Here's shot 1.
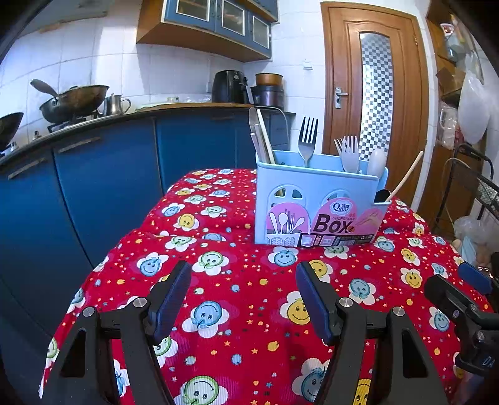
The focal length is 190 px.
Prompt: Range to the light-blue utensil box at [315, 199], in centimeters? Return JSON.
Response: {"answer_cm": 20.7}

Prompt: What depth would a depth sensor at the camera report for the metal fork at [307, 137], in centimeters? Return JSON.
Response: {"answer_cm": 22.6}

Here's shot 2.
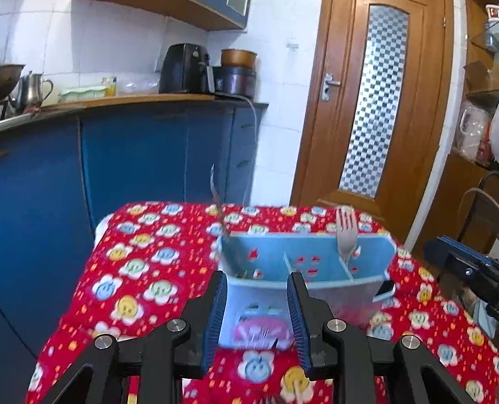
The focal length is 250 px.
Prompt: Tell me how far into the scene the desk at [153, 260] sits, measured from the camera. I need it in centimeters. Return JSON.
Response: {"answer_cm": 33.4}

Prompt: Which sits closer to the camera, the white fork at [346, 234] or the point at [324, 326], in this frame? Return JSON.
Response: {"answer": "point at [324, 326]"}

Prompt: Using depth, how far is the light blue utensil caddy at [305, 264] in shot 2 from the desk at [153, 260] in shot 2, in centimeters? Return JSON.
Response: {"answer_cm": 21.7}

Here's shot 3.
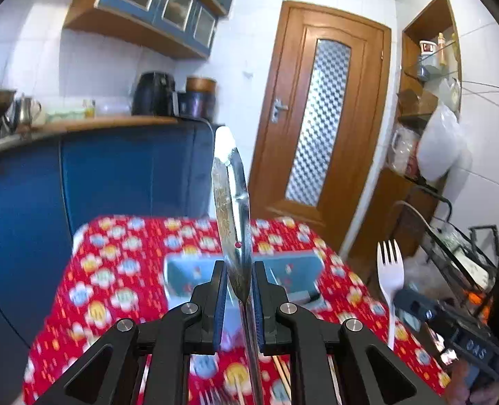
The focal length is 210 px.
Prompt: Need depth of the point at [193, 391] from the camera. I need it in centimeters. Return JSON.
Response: {"answer_cm": 15.6}

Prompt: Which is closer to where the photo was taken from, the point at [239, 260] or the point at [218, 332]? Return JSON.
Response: {"answer": "point at [218, 332]"}

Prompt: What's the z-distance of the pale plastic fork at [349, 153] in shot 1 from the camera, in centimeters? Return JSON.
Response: {"answer_cm": 22.9}

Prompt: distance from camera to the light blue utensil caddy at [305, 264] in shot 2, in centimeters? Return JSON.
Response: {"answer_cm": 25.4}

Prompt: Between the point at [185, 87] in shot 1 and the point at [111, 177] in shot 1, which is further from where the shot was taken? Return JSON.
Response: {"answer": "point at [185, 87] in shot 1"}

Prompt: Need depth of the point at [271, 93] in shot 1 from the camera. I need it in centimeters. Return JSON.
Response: {"answer_cm": 127.8}

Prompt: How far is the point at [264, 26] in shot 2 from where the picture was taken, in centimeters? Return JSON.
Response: {"answer_cm": 135.6}

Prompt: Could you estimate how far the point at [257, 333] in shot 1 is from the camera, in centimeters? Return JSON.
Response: {"answer_cm": 14.0}

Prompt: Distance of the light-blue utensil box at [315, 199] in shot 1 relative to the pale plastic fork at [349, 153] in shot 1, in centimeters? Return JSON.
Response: {"answer_cm": 9.6}

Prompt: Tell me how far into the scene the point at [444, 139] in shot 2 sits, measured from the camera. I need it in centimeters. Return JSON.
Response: {"answer_cm": 112.8}

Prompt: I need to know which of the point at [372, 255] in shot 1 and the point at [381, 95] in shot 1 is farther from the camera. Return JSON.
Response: {"answer": "point at [381, 95] in shot 1"}

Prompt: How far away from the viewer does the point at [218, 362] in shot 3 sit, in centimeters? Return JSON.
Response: {"answer_cm": 20.0}

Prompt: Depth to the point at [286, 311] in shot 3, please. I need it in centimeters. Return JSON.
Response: {"answer_cm": 7.7}

